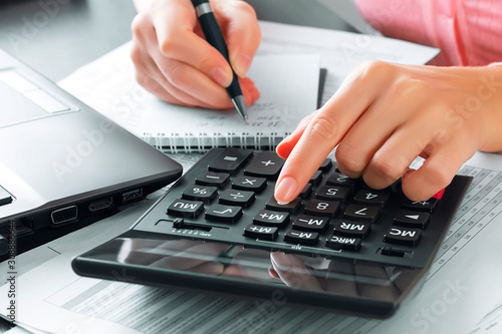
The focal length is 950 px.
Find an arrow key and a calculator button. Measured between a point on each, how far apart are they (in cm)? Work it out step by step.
Arrow key: at (412, 219), depth ≈ 45.7 cm
Calculator button: at (230, 160), depth ≈ 52.7 cm
Offset in the image plane ≈ 9.3 cm
Depth offset = 52.7 − 45.7 = 7.0 cm
Distance = √(offset in the image plane² + depth offset²) = √(9.3² + 7.0²) = 11.6 cm
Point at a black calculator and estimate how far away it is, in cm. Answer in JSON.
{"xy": [280, 238], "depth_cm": 44.9}
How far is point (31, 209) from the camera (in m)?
0.473
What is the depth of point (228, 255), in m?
0.436
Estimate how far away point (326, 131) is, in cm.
50.5
